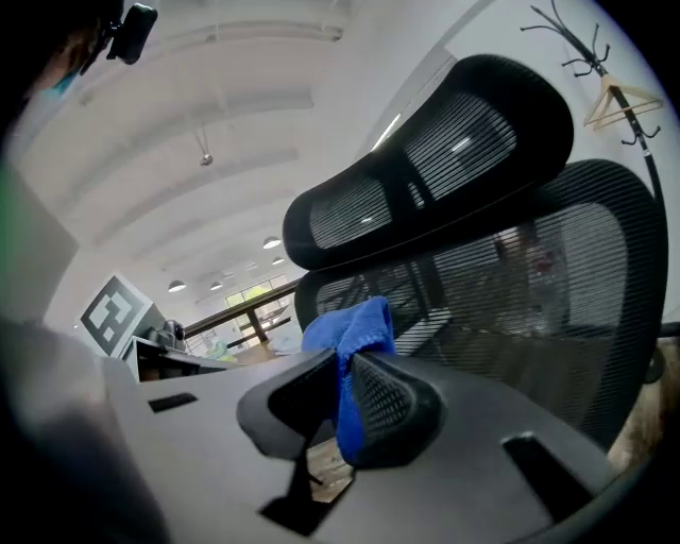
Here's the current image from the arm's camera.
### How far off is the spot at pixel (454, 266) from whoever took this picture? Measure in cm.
14.7 centimeters

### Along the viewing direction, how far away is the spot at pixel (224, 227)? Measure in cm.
412.9 centimeters

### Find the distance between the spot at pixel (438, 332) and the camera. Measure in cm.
15.9 centimeters

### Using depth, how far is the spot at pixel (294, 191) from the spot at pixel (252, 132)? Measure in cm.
225.0 centimeters

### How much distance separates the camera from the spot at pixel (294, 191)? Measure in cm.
425.5 centimeters

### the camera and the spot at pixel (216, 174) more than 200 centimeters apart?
Yes

